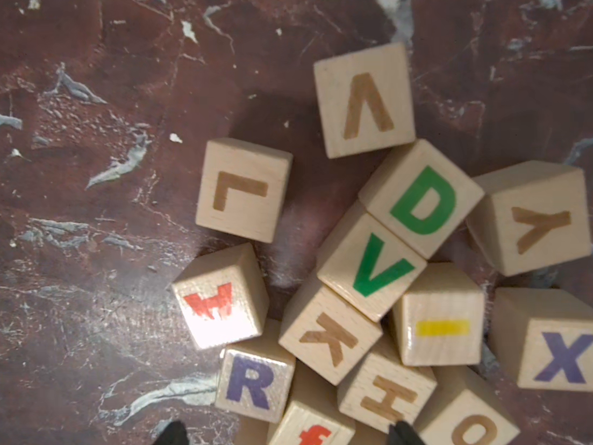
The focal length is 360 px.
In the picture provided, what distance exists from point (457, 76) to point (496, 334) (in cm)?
10.5

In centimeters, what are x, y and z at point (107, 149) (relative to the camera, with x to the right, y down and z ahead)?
(-8.5, -3.0, 16.1)

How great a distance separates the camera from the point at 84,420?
19.5cm

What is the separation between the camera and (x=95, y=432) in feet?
0.644

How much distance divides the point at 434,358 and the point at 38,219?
0.186 metres

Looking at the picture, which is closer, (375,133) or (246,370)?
(375,133)

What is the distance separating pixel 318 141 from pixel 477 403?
11.9 cm

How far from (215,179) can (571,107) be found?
14.3cm

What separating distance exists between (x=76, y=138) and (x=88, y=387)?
12.2 cm

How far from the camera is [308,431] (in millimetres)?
154

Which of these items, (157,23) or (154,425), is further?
(154,425)

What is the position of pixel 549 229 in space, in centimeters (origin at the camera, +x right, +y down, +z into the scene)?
(8.8, 0.2, 12.9)

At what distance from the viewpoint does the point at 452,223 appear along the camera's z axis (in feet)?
0.428

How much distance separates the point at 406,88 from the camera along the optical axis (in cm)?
12.1

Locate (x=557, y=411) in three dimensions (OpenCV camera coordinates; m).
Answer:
(0.127, 0.086, 0.179)

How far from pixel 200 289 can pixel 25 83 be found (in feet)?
0.377

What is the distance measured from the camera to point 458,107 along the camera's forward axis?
15.0 cm

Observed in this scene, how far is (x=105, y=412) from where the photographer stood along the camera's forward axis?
0.193 m

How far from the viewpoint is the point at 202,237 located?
168mm

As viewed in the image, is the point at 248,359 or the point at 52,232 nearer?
the point at 248,359

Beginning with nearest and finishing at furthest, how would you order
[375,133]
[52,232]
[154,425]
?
1. [375,133]
2. [52,232]
3. [154,425]

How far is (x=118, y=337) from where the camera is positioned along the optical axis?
182 mm

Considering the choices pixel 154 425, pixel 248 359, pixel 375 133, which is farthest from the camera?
pixel 154 425
